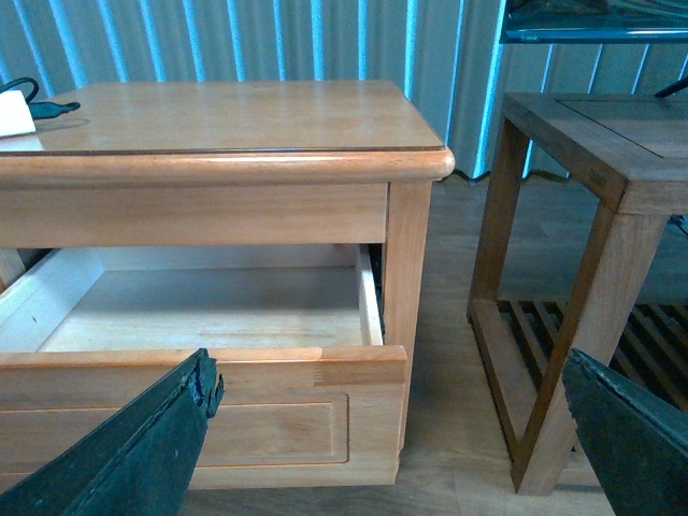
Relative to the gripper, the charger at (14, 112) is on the left.
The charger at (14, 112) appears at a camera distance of 0.377 m.
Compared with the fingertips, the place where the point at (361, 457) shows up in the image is lower.
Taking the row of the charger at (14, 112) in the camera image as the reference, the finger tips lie below it.
